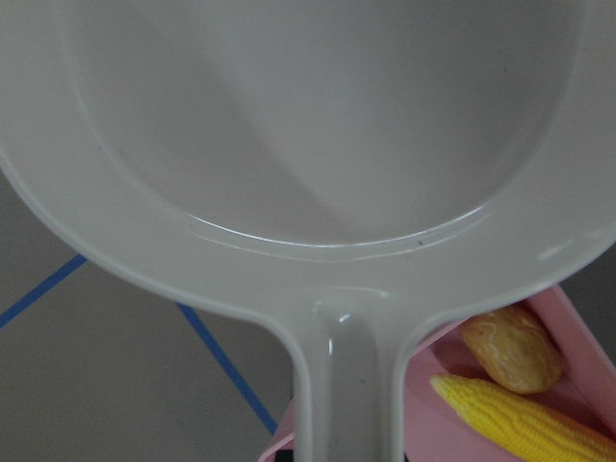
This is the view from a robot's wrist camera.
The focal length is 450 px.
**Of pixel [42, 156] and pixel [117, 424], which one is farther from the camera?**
pixel [117, 424]

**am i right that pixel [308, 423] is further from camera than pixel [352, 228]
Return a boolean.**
false

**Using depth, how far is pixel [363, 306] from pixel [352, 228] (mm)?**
about 39 millimeters

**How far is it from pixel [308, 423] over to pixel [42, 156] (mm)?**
about 126 millimeters

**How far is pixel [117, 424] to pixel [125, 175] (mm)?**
about 351 millimeters

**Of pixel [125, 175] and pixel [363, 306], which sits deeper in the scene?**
pixel [125, 175]

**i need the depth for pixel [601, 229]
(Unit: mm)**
about 154 millimeters

